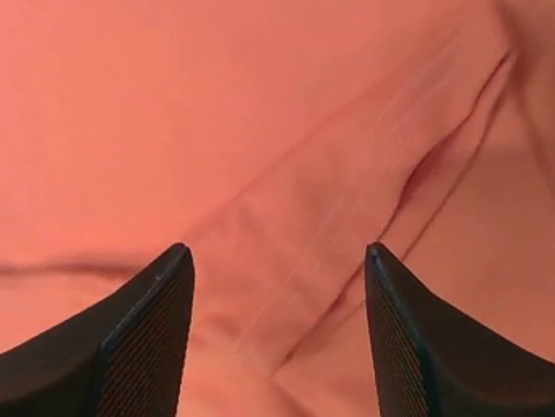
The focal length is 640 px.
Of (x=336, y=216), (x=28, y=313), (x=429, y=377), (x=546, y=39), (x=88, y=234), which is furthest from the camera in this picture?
(x=28, y=313)

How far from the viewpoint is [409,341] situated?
0.294 feet

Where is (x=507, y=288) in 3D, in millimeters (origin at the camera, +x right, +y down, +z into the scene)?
(74, 26, 205)

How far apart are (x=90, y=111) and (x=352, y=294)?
13.8cm

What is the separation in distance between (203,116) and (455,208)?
0.335ft

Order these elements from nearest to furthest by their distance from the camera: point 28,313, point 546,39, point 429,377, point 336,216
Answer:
1. point 429,377
2. point 546,39
3. point 336,216
4. point 28,313

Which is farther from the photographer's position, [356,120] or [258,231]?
[258,231]

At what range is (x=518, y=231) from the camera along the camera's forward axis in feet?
0.65

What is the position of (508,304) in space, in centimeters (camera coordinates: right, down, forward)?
(7.5, 3.1, 20.6)

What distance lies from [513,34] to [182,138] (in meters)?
0.13

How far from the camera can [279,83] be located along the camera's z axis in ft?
0.74

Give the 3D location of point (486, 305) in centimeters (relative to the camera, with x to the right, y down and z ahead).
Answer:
(6.9, 3.2, 21.0)

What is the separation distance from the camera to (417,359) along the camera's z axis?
0.08 meters

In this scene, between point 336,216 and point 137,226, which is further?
point 137,226

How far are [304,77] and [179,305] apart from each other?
114 millimetres

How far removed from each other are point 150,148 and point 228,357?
0.09m

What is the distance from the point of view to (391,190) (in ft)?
0.71

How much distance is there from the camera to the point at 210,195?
256 mm

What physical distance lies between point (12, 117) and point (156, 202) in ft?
0.30

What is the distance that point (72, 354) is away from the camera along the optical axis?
8.7 centimetres

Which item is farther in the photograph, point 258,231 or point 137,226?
point 137,226

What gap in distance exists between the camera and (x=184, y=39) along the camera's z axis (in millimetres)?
243

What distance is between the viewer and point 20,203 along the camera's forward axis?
1.040 feet
